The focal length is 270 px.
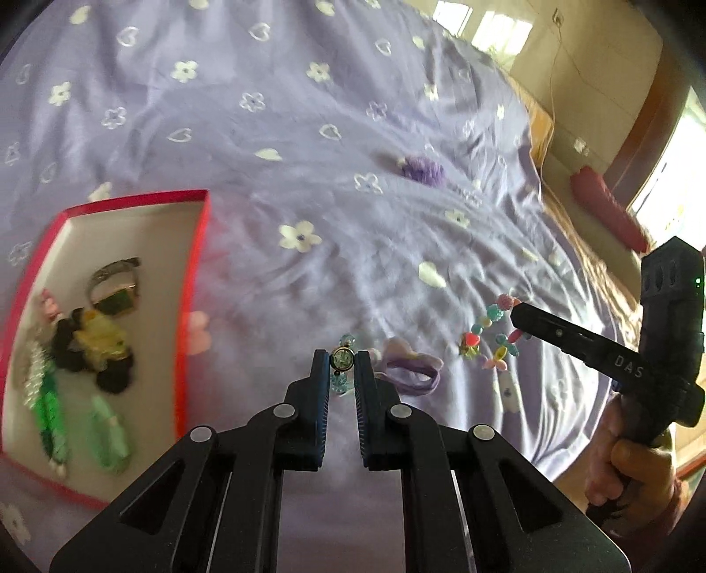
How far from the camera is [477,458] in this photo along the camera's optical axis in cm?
5.6

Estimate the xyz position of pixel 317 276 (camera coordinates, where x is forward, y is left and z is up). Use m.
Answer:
(0.248, 0.021, 0.013)

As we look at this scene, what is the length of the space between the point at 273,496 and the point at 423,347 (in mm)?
200

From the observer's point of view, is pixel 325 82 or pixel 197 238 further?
pixel 325 82

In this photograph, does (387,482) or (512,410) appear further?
(512,410)

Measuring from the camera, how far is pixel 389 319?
240 mm

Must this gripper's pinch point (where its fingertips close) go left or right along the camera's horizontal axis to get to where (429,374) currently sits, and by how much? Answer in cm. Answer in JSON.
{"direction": "right", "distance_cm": 6.9}

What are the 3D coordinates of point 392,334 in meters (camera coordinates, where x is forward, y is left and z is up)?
(0.230, -0.045, -0.039)

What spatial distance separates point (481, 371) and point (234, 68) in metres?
0.563

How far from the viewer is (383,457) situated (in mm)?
65

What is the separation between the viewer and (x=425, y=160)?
0.407 meters

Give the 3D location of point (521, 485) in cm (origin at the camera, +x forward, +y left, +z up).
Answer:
(4.4, -4.6, -5.0)

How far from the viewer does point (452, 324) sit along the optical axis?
9.96 inches

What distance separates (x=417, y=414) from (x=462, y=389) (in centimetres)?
15.8

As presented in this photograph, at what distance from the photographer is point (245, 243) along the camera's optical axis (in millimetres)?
250

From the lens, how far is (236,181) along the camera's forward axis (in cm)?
28.9

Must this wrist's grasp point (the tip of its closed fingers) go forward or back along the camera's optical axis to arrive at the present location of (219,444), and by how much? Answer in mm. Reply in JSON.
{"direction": "back", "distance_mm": 63}

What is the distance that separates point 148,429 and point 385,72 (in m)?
0.630

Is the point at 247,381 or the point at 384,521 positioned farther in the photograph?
the point at 247,381

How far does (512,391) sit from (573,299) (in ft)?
1.303

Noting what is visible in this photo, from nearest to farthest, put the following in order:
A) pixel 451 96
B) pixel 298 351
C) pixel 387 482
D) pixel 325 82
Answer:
1. pixel 387 482
2. pixel 298 351
3. pixel 325 82
4. pixel 451 96

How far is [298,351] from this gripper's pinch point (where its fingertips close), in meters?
0.077

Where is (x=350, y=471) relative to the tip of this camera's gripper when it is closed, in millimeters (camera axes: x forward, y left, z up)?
(17, -7, -82)

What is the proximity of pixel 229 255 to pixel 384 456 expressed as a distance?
0.222 meters

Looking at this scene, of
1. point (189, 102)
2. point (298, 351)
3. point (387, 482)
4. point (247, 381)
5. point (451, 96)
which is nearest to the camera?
point (387, 482)

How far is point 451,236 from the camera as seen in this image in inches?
13.31

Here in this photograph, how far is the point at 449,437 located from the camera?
7.0 centimetres
